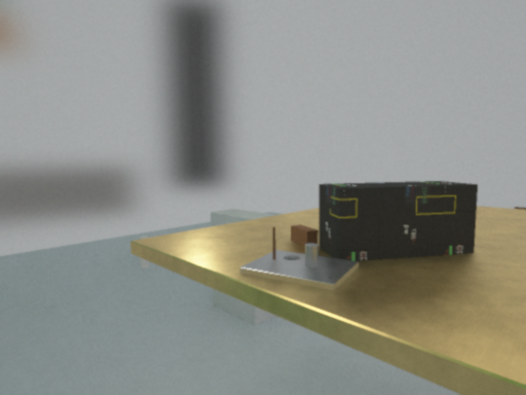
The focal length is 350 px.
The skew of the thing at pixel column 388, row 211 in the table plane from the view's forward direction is 80°.
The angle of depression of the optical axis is 6°.
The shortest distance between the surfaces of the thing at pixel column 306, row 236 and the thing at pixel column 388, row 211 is 1.2 cm.
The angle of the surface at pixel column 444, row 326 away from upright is 90°.
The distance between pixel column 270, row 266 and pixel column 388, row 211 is 22.3 cm.
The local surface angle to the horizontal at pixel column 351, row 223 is 90°.
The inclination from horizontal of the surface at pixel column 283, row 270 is 1°.
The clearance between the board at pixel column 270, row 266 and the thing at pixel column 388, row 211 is 0.7 cm.
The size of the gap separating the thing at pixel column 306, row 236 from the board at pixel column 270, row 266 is 7.3 cm.
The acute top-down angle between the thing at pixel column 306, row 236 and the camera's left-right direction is 65°.
